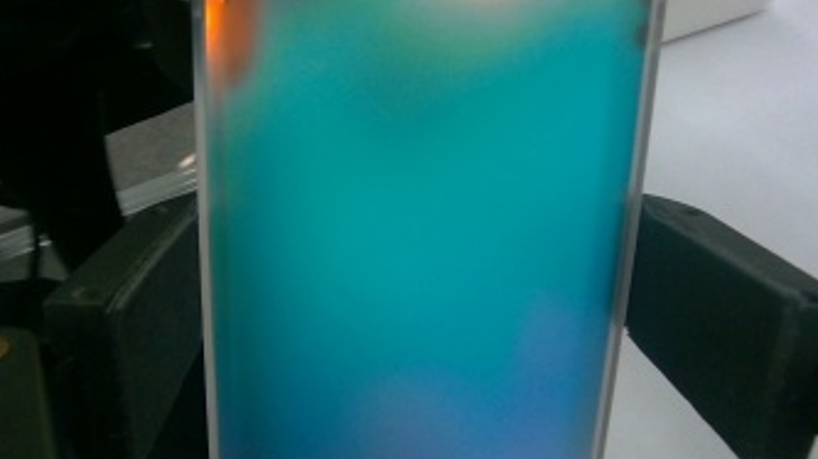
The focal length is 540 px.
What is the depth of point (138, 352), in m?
0.068
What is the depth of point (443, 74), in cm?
7.7
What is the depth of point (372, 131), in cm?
7.8
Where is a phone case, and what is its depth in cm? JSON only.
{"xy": [423, 212], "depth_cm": 7.9}
